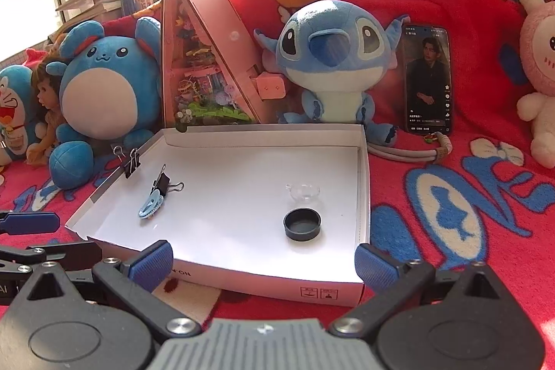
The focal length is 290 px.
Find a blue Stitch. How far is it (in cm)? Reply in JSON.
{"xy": [332, 56], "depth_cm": 29.9}
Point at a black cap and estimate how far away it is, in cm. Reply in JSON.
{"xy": [303, 224], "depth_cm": 25.8}
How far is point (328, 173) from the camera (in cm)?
32.1
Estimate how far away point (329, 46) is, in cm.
29.3
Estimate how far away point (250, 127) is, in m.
0.382
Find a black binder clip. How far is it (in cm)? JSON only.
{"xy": [162, 183], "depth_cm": 33.3}
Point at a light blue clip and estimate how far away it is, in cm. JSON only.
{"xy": [151, 205], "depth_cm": 30.2}
